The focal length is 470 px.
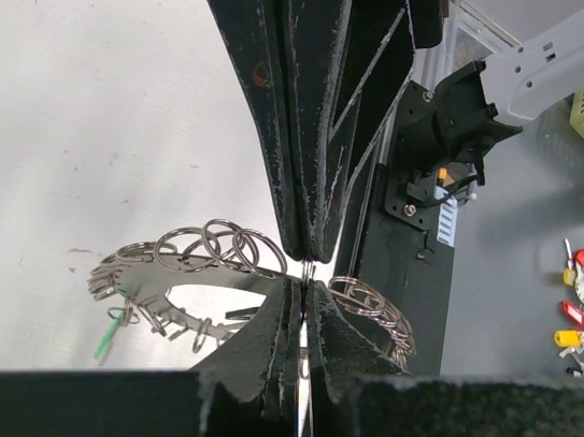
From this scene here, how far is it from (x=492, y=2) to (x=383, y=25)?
0.702 meters

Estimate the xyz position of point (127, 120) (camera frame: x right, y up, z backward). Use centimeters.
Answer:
(-14.7, 8.7, -42.5)

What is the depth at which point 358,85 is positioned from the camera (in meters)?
0.140

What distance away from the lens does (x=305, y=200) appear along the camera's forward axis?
13.1 cm

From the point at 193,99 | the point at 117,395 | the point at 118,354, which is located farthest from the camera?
the point at 193,99

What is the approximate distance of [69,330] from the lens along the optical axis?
0.361 m

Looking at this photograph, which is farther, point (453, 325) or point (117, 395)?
point (453, 325)

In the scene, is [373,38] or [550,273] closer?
[373,38]

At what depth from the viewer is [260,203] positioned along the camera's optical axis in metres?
0.463

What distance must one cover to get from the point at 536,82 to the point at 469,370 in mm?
325

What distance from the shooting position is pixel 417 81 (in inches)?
24.50

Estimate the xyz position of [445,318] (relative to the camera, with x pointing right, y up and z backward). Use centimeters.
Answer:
(17.9, -11.6, -53.4)

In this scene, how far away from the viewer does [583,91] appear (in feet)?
2.508

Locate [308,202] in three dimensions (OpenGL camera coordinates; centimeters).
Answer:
(0.5, 0.4, -13.1)

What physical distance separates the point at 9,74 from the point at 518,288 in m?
0.614

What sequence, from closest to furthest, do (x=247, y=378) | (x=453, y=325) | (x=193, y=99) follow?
(x=247, y=378)
(x=193, y=99)
(x=453, y=325)

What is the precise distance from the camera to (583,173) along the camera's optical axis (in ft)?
2.450

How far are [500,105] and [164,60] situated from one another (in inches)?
12.71

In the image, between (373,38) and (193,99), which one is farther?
(193,99)

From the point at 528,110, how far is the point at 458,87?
0.244 feet

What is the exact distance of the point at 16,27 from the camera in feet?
1.328

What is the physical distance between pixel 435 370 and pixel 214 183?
0.314 m

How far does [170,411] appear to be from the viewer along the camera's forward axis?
0.032 metres
